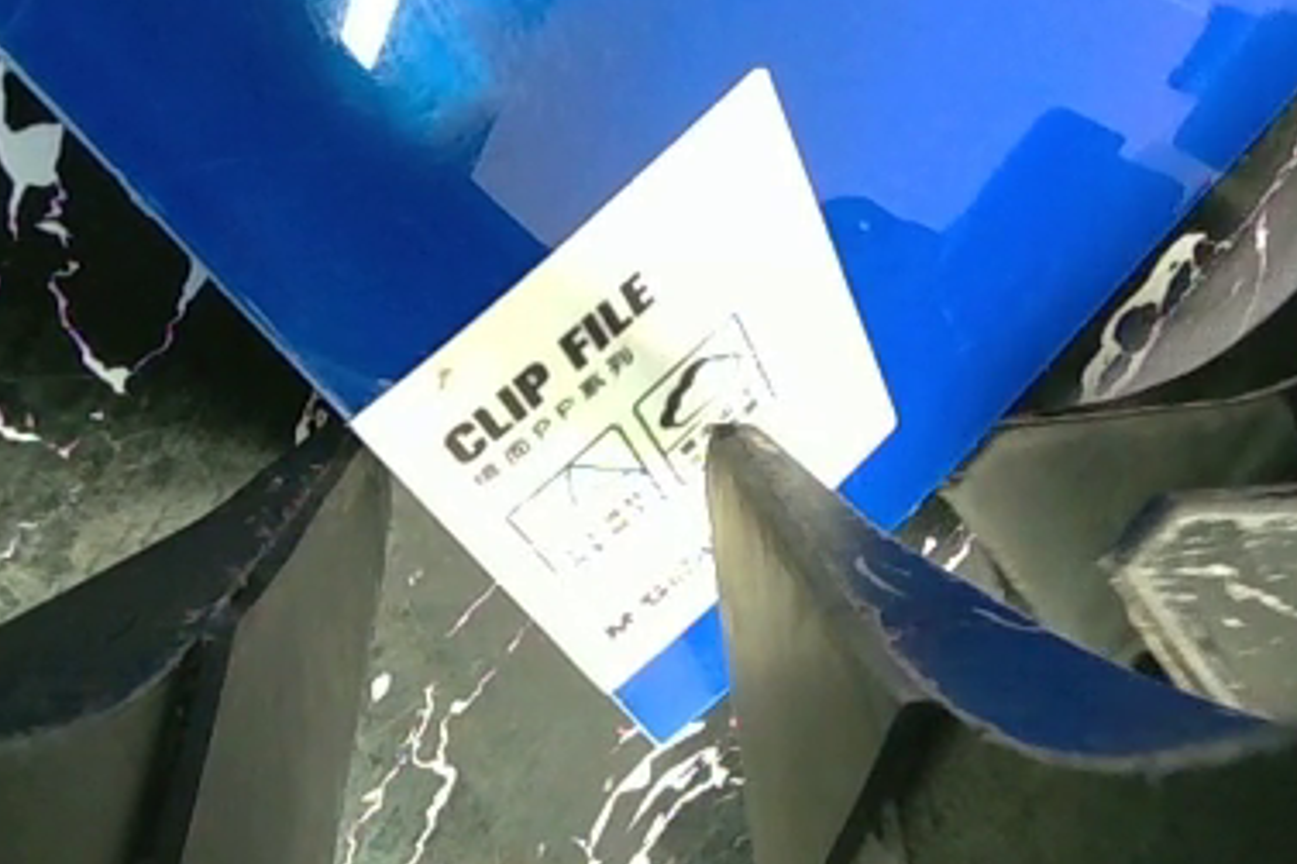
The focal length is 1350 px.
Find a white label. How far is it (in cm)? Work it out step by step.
Position in the image: (693, 311)
Edge pixels: (481, 559), (834, 252)
Size in pixels = √((834 − 481)² + (559 − 252)²) = 468 px
Physical size ≈ 5.6 cm
Depth = focal length × physical size / size in pixels = 1350 × 5.6 / 468 = 16.2 cm
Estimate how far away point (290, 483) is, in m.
0.120
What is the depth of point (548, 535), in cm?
15.2
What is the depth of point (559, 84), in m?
0.127
